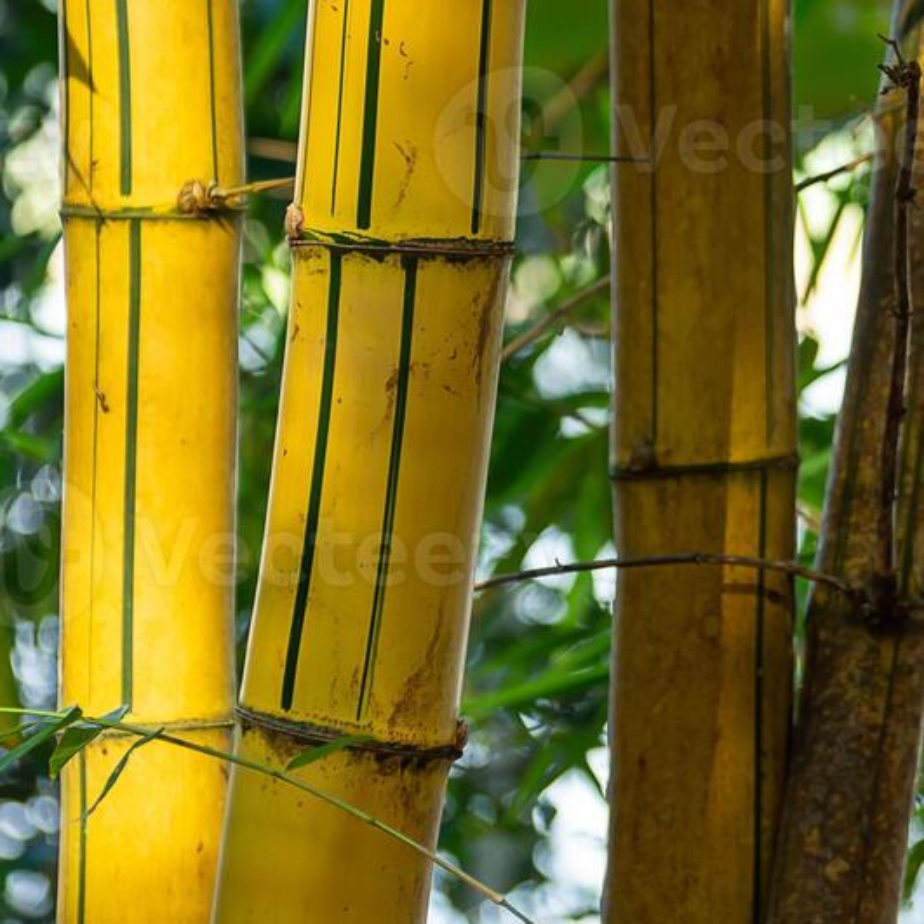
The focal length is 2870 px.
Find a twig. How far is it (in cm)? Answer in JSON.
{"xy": [669, 562], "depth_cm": 128.1}
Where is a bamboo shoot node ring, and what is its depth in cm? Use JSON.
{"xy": [357, 738], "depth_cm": 118.9}
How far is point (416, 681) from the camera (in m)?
1.198
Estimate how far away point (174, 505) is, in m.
1.321
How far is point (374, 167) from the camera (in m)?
1.206
